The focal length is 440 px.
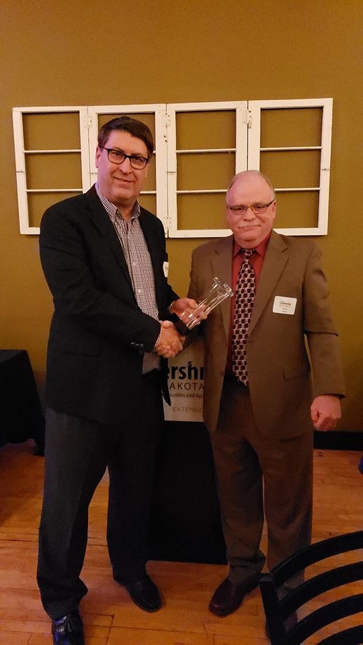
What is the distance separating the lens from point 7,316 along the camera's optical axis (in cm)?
330

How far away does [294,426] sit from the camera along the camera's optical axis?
1.54 meters

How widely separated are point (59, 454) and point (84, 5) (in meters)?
2.88

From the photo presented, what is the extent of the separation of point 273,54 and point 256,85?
209 millimetres

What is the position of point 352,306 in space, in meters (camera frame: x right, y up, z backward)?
(1.19, 0.11, -3.04)

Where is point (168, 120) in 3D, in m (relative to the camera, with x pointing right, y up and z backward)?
(-0.09, 1.34, -2.90)

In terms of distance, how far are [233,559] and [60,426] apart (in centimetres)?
90

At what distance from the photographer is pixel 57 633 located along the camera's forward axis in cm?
154

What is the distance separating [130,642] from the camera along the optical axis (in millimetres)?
1564

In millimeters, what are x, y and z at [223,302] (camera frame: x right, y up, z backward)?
(146, 69, -1519)

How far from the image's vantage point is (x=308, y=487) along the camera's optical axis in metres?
1.61

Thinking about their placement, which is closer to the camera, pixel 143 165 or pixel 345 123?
pixel 143 165

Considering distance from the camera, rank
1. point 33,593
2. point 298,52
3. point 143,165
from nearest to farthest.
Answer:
1. point 143,165
2. point 33,593
3. point 298,52

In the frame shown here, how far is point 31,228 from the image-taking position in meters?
3.13

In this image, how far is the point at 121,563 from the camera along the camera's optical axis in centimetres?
180

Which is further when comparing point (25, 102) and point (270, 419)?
point (25, 102)

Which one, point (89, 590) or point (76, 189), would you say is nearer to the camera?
point (89, 590)

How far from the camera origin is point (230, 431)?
5.39ft

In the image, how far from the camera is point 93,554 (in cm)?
206

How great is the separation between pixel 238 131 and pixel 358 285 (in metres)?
1.32

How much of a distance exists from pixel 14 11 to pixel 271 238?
8.71 ft

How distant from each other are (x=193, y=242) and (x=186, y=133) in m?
0.73

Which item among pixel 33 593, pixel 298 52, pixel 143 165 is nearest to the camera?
pixel 143 165
